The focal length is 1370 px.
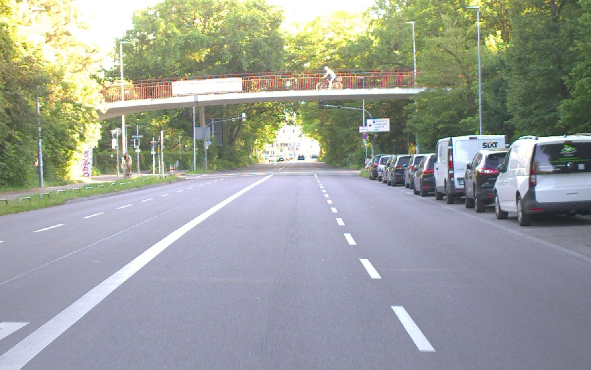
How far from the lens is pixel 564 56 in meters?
49.2

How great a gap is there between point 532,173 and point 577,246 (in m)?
6.16

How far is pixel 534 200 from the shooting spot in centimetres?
2810

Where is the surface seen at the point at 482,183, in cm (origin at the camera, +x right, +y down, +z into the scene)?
(490, -4, 3585)

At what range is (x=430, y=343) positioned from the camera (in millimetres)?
10973

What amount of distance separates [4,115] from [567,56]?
2256 centimetres

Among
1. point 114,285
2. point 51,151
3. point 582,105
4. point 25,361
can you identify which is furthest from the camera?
point 51,151

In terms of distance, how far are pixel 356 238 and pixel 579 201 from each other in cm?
583

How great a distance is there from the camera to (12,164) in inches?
2224

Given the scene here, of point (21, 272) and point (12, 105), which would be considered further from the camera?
point (12, 105)

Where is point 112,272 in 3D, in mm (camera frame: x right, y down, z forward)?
(-2277, 1078, 17002)

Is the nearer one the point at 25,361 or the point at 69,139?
the point at 25,361

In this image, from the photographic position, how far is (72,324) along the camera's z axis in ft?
39.0

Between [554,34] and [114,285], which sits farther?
[554,34]

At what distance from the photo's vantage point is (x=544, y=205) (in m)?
27.3

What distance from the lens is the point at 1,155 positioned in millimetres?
54221

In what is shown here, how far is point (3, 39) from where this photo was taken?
162ft

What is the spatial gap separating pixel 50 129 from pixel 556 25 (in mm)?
23690

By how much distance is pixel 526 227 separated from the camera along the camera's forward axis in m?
27.2

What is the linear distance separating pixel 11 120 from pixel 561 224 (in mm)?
32547

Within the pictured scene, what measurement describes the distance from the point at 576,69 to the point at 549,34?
5.22ft

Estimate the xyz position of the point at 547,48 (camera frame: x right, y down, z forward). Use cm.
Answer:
(911, -491, 4957)

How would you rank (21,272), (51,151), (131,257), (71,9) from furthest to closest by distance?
(71,9) → (51,151) → (131,257) → (21,272)
